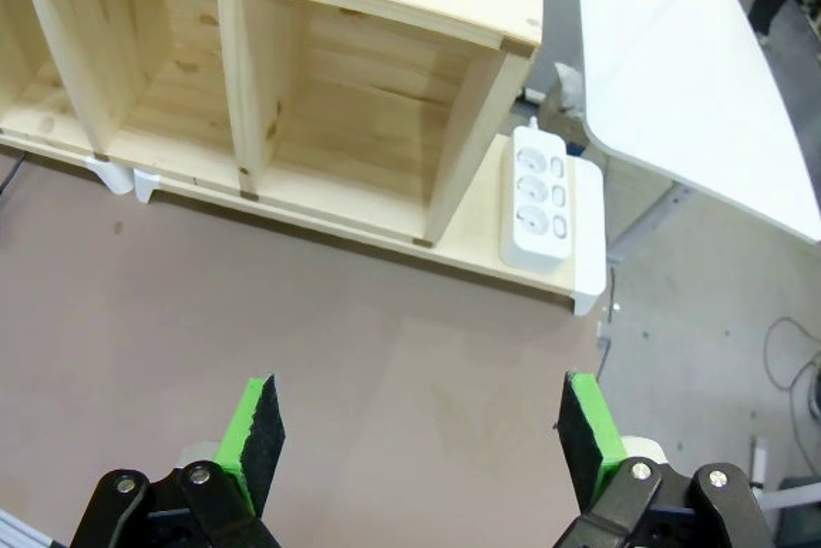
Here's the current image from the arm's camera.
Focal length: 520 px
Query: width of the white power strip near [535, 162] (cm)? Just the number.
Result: 7.7
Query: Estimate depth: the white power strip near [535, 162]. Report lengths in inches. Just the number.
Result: 23.1
